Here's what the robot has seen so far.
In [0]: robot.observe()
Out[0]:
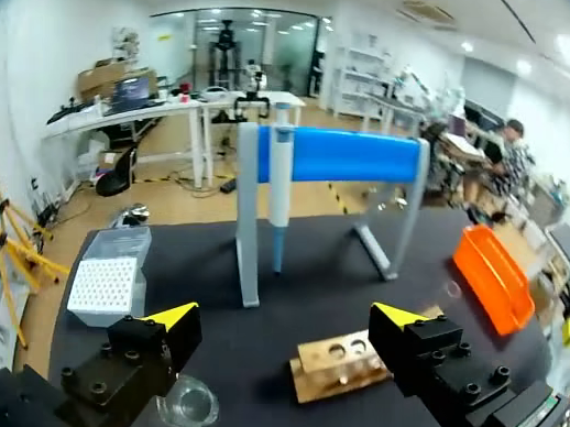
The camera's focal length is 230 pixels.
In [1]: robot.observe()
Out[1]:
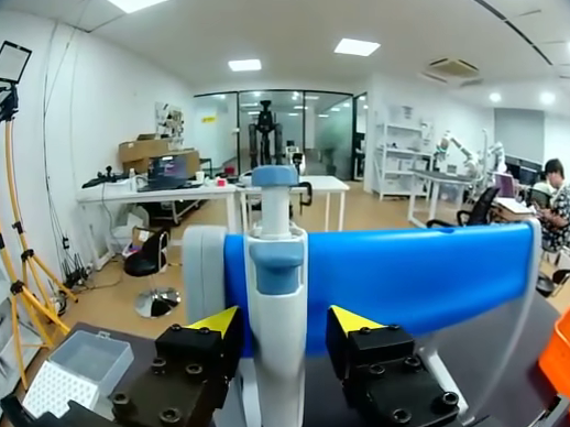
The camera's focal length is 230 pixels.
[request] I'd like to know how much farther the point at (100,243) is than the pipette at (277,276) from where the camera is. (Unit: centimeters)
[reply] 193
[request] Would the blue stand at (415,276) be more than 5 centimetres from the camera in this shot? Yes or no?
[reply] Yes
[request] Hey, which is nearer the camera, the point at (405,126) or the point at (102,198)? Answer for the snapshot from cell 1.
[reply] point at (102,198)
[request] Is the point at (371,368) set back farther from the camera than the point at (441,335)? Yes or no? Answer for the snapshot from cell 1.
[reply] No
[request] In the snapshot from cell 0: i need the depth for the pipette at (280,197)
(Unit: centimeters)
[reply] 27
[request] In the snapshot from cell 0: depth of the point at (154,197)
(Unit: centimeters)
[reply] 179
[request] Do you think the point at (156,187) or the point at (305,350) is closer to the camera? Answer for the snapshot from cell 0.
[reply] point at (305,350)
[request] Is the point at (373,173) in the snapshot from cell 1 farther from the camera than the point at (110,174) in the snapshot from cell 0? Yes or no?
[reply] Yes
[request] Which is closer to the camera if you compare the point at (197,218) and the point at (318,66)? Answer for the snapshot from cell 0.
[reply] point at (197,218)
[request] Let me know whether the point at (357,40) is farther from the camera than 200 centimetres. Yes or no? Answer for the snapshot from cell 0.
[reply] Yes
